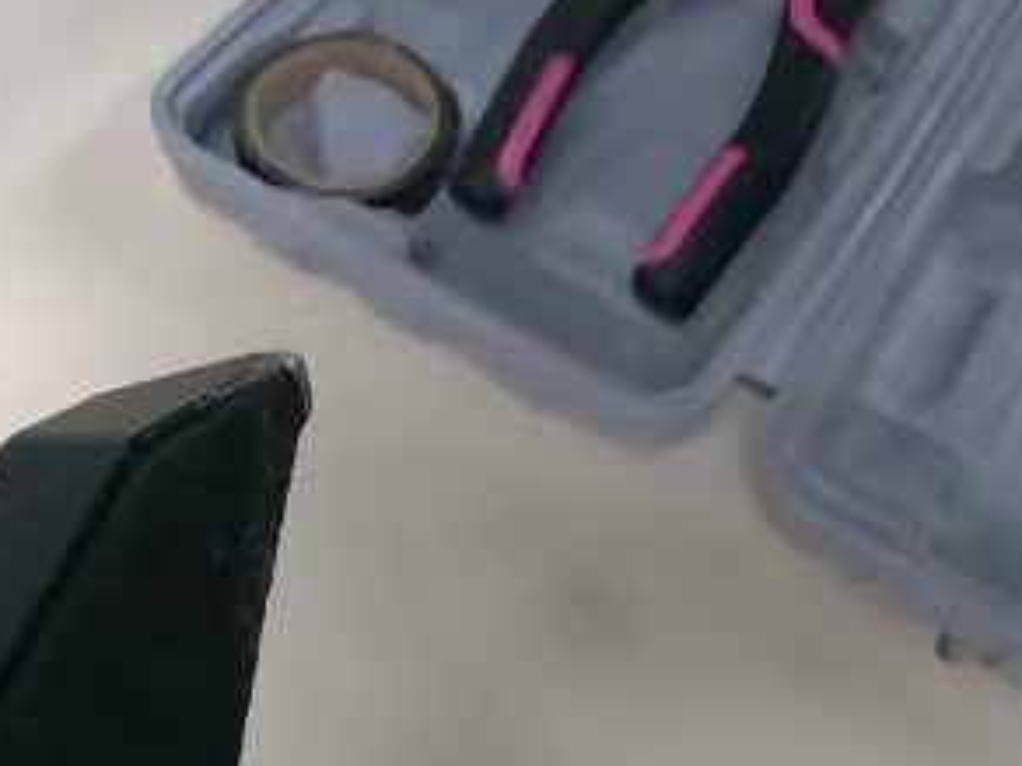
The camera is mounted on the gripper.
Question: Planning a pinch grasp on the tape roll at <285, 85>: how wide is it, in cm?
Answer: Approximately 4 cm.

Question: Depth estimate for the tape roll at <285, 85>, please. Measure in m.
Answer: Roughly 0.27 m from the viewpoint.

